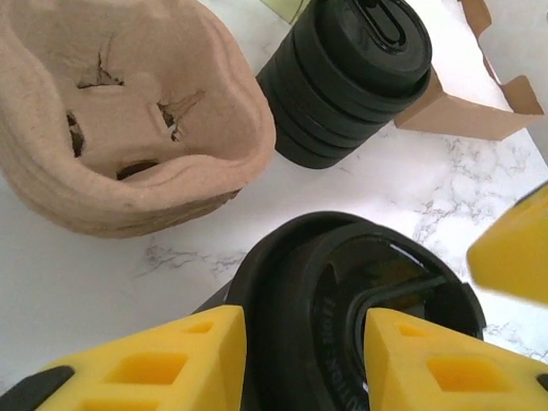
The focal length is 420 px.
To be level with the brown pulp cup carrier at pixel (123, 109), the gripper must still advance 12.2 cm.
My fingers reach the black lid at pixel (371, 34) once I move 3.5 cm to the right, 3.8 cm up and 18.1 cm forward.
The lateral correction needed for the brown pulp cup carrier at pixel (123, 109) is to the left.
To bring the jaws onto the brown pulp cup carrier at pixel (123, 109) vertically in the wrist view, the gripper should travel 1.3 cm up.
